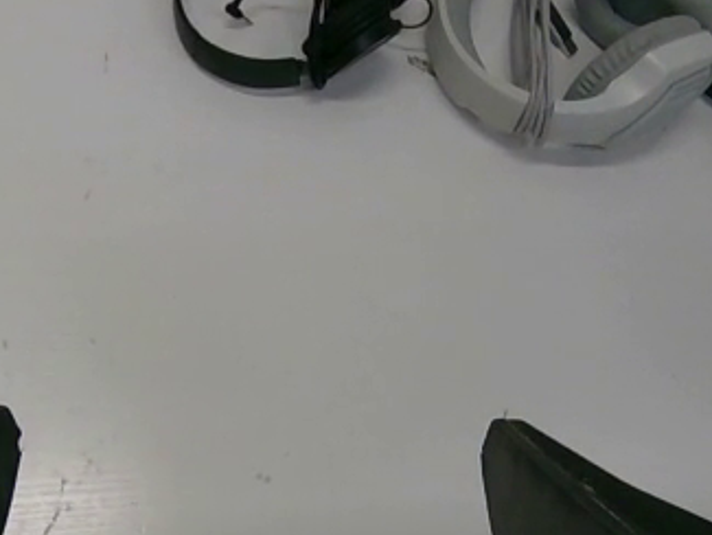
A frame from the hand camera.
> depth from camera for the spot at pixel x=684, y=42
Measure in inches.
24.6in
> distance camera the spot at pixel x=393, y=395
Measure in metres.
0.557m
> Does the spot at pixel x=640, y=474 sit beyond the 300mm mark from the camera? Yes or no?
yes
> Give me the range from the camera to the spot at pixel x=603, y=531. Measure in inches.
3.7in
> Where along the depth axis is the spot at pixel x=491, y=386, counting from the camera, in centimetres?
58.1cm
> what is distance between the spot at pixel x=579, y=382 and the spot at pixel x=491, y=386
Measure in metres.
0.067m
